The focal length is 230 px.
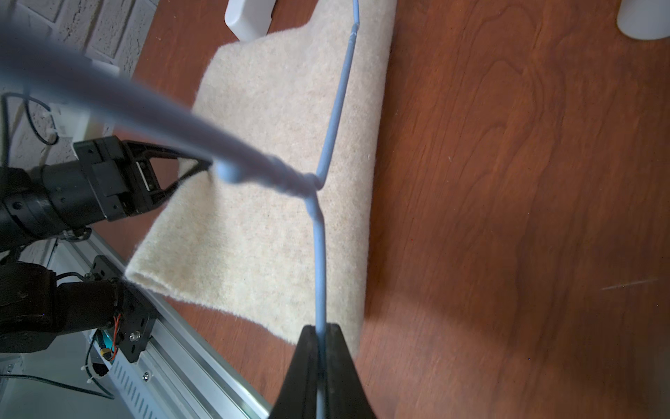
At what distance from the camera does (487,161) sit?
18.1 centimetres

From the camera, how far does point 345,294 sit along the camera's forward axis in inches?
6.27

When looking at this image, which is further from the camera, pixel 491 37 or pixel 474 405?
pixel 491 37

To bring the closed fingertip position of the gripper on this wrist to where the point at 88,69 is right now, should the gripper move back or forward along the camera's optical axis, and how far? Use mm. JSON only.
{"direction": "back", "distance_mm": 61}

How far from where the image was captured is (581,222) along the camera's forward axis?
0.151 m

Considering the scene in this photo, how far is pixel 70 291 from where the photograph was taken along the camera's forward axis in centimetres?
31.6

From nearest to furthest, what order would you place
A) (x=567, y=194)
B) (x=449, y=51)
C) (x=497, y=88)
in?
(x=567, y=194)
(x=497, y=88)
(x=449, y=51)

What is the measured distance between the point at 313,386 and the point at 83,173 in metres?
0.266

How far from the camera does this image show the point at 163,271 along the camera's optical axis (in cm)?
21.5

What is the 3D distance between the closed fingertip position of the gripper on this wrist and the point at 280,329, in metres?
0.099

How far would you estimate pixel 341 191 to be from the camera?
172mm

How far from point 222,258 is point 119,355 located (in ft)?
0.951

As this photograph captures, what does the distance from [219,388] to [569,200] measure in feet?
1.151

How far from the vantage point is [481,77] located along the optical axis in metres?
0.194

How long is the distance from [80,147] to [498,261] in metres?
0.347

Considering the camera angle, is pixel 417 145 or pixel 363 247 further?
pixel 417 145

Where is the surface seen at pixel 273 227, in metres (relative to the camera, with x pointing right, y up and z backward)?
(-0.041, -0.017, -0.195)

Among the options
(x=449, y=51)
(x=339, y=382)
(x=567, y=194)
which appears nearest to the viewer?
(x=339, y=382)

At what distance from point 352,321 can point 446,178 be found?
0.128m

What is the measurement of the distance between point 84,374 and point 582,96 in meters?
0.667

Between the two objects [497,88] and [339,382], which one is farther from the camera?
[497,88]

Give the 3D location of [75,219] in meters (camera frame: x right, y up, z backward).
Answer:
(-0.226, -0.012, -0.214)

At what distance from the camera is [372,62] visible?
188mm

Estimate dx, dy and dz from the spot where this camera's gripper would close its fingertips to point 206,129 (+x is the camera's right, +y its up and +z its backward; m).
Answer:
(-0.026, 0.066, 0.043)

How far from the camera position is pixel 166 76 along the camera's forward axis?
1.457 feet

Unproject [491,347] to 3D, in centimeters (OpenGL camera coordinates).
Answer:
(11.5, -9.0, -15.9)

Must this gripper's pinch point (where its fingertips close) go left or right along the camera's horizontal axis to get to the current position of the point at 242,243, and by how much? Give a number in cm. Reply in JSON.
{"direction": "left", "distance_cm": 7.2}
